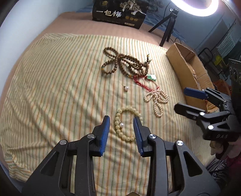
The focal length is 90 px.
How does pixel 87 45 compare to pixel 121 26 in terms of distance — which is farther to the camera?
pixel 121 26

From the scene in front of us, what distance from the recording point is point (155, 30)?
421 mm

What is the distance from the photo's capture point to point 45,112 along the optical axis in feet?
0.420

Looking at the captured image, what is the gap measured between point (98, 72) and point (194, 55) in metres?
0.417

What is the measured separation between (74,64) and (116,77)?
0.102 m

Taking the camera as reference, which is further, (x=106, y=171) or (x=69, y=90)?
(x=69, y=90)

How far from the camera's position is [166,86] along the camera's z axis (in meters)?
0.226

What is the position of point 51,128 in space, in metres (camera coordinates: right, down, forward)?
(-0.122, 0.059, 0.121)

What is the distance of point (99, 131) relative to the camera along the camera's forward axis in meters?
0.087

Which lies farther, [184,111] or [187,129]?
[187,129]

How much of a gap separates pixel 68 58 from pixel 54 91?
0.092 m

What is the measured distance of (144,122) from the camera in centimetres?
17.2

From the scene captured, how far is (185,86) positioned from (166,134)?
154 millimetres

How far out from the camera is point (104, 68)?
0.661 feet

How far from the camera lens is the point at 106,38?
25.1cm

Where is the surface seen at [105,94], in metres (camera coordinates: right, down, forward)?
(-0.029, -0.001, 0.176)

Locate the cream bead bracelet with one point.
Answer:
[127, 123]

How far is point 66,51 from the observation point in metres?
0.195
